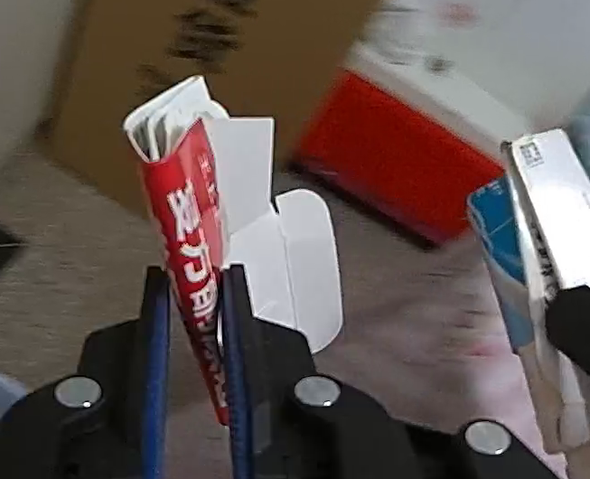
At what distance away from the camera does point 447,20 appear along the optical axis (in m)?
1.435

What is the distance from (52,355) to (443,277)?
0.708 metres

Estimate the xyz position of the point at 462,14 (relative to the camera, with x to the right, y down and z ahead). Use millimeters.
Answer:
(487, -597, 1415)

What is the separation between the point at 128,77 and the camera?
0.920 m

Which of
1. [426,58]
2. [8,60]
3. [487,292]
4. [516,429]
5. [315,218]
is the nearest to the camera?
[315,218]

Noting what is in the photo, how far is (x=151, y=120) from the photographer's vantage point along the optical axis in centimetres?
9.9

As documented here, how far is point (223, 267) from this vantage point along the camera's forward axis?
0.119 metres

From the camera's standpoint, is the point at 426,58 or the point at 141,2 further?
the point at 426,58

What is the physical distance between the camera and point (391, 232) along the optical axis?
153.3 cm

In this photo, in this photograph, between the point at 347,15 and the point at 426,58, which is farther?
the point at 426,58

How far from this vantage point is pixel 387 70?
1245 mm

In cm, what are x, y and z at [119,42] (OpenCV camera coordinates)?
(-29.7, -33.6, 87.6)

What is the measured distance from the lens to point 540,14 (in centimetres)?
136.2

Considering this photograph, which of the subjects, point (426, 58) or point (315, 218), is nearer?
point (315, 218)

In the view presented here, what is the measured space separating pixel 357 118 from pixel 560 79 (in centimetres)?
69.8

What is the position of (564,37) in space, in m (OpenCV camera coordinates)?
(0.797, -0.529, 1.390)

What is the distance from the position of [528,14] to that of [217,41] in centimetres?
99.3

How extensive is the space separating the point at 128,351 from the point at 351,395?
4.0cm

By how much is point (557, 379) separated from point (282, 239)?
90mm

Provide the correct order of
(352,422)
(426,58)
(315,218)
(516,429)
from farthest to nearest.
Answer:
1. (426,58)
2. (516,429)
3. (315,218)
4. (352,422)

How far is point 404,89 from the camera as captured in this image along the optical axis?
4.165ft

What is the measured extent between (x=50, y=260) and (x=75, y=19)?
0.452 m

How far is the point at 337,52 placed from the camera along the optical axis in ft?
2.732
